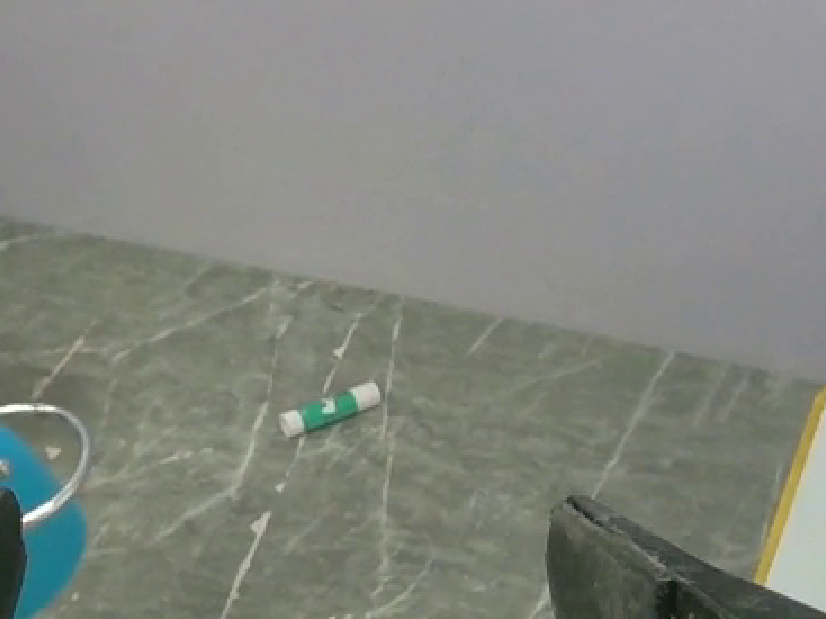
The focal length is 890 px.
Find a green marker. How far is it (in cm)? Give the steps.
Position in the image: (363, 397)
Edge pixels: (282, 427), (380, 391)
Size in pixels = √((380 − 282)² + (427 − 391)²) = 104 px
Actual size ≈ 8.4 cm
Distance = focal length × actual size ÷ size in pixels = 890 × 8.4 ÷ 104 = 71.9 cm
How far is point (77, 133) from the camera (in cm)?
80.8
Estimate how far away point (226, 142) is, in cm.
76.5
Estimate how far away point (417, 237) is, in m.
0.771
